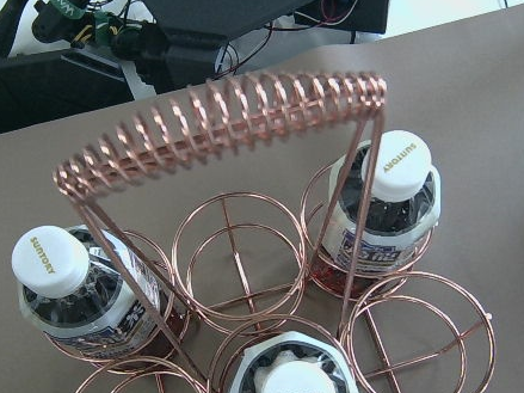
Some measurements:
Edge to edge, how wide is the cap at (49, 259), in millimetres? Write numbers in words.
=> thirty-four millimetres
